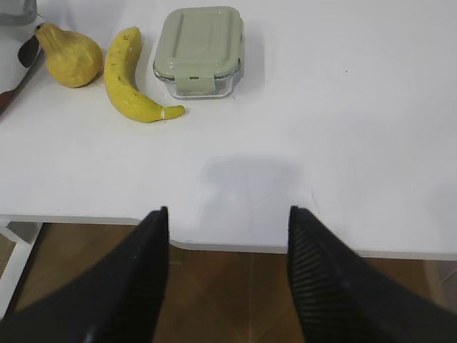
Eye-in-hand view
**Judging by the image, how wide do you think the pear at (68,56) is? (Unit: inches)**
2.7 in

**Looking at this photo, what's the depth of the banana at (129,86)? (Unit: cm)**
43.0 cm

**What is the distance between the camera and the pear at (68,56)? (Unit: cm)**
44.5 cm

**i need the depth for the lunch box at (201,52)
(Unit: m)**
0.418 m

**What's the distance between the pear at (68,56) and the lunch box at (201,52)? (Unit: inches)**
6.7 in

